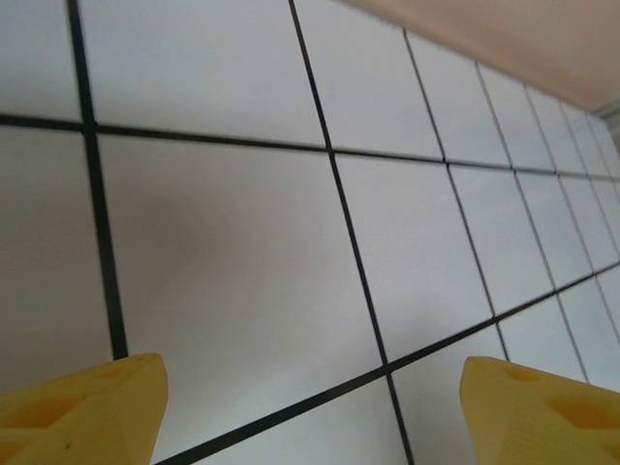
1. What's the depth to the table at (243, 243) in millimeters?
137 mm.
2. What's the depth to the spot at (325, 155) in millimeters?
176 mm.
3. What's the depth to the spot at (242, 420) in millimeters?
119 mm.
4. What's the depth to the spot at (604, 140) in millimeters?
535 mm.
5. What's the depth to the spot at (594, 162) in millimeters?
468 mm.
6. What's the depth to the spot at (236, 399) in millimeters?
120 mm.
